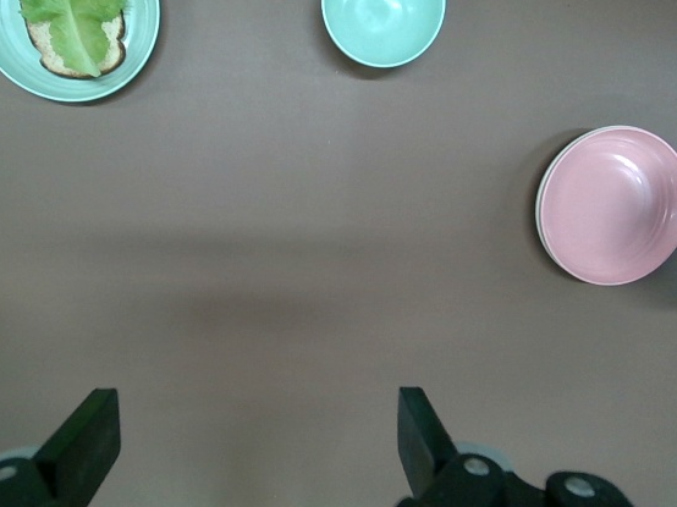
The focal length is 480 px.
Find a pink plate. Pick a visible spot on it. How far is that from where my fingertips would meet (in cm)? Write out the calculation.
Where the fingertips would meet: at (260, 398), depth ≈ 16.4 cm
Pink plate: at (607, 192), depth ≈ 59.7 cm
Ahead = object depth - fingertip depth = 59.7 - 16.4 = 43.3 cm
Right of the fingertips ≈ 41.5 cm
Down from the fingertips ≈ -9.6 cm
Distance = √(ahead² + right² + down²) = √(43.3² + 41.5² + (-9.6)²) = 60.7 cm
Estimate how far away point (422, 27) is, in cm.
52.4
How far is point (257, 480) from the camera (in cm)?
63.9
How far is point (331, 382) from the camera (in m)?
0.623
